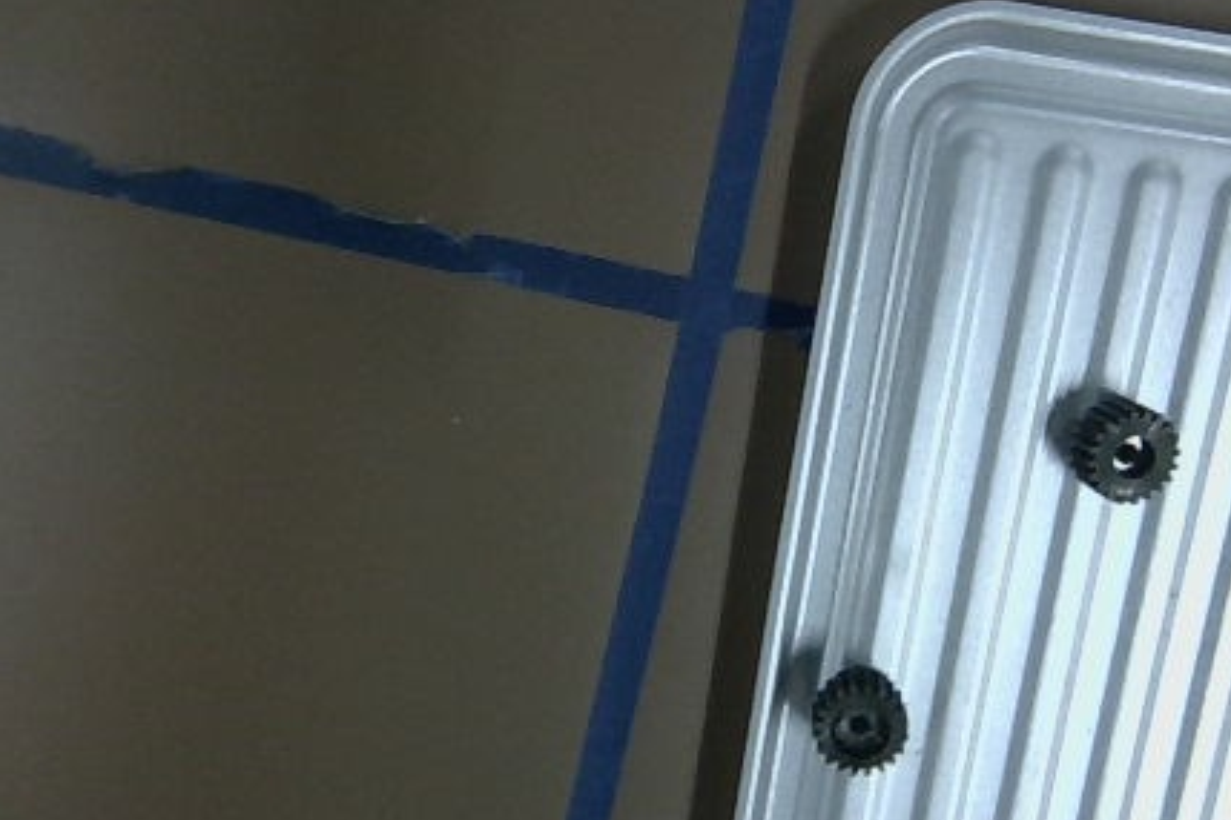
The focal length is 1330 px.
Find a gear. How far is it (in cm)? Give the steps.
Location: (856, 721)
Opposite edges: (859, 666), (859, 772)
Size in the image = 772 - 666 = 106 px
Real size ≈ 2.3 cm
Distance = focal length · real size / size in the image = 1330 · 2.3 / 106 = 28.9 cm
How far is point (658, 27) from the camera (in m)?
0.278
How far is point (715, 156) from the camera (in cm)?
28.4
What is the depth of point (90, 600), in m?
0.295
